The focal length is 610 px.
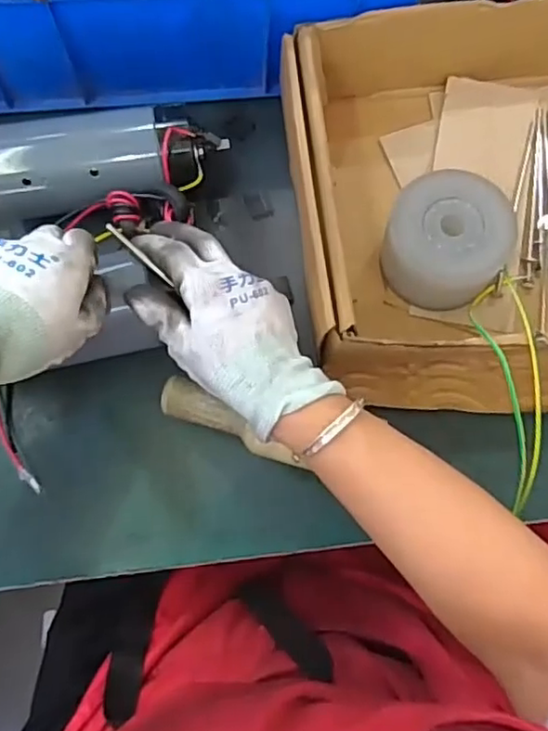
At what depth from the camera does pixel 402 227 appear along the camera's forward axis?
42.6 cm

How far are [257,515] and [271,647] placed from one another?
96 mm

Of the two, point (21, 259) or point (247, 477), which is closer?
point (21, 259)

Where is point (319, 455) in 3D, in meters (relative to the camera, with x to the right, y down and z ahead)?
(0.027, 0.050, 0.367)

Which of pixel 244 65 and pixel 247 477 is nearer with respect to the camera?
pixel 247 477

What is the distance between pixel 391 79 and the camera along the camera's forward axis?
1.711ft

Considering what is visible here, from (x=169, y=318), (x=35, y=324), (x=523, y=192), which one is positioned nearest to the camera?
(x=35, y=324)

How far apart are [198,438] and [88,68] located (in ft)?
1.027

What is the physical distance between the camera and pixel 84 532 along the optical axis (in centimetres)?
43.9

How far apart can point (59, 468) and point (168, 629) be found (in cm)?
15.1

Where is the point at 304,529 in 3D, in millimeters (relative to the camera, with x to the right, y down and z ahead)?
(21, 113, 447)

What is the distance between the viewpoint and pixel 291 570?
597mm

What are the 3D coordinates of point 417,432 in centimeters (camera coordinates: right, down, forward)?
(10.7, 4.8, 47.0)

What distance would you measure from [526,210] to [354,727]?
387 mm

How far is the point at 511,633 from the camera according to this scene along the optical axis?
33.5 centimetres

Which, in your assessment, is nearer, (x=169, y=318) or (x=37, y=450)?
(x=169, y=318)

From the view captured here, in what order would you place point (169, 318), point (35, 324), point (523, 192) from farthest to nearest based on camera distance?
point (523, 192) → point (169, 318) → point (35, 324)

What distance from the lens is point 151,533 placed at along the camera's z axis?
441 millimetres

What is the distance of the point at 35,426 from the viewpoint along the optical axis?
458 millimetres

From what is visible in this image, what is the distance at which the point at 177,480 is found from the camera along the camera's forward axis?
448 millimetres

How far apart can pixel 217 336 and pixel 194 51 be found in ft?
0.881

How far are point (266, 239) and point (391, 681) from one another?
0.337 meters

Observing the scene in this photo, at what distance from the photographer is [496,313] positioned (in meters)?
0.476
